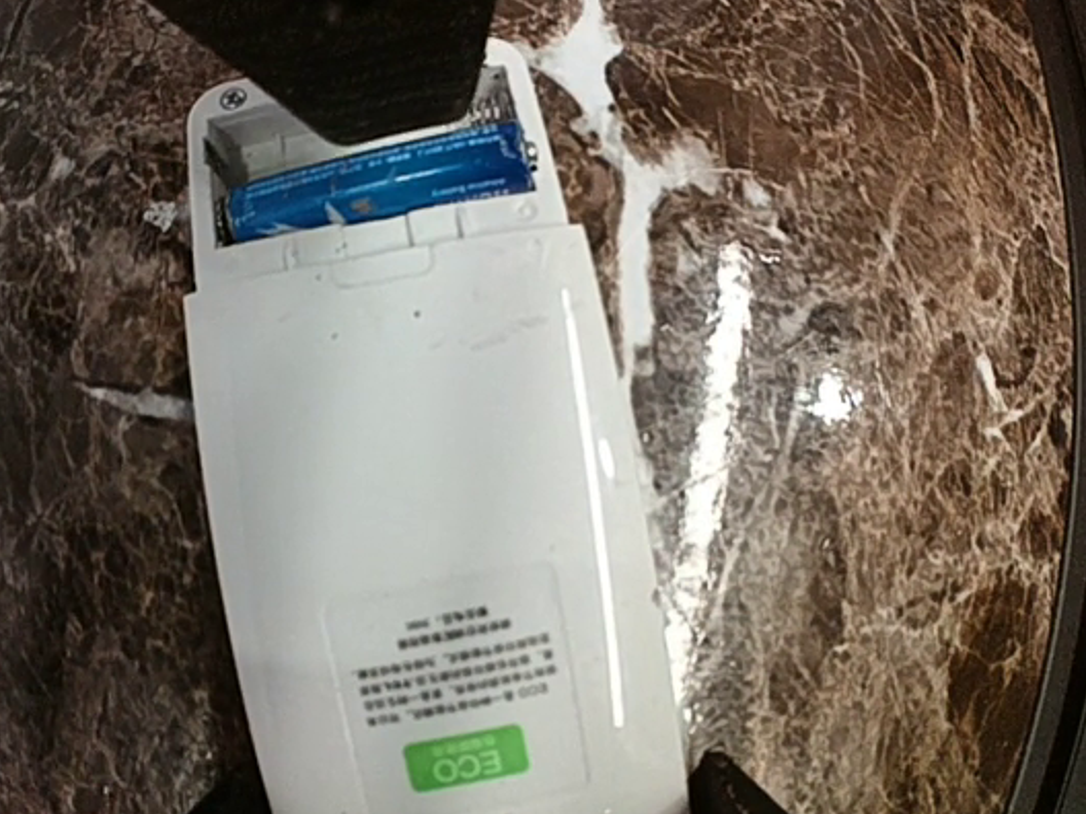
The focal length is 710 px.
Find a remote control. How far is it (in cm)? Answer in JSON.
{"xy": [424, 547], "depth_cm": 8.3}
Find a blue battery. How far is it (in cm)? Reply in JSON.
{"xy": [377, 183], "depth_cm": 9.1}
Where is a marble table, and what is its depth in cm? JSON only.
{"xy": [854, 340], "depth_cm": 10.6}
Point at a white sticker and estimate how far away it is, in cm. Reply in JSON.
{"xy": [457, 699], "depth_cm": 8.1}
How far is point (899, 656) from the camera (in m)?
0.100
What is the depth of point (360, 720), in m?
0.080
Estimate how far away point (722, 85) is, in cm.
11.0
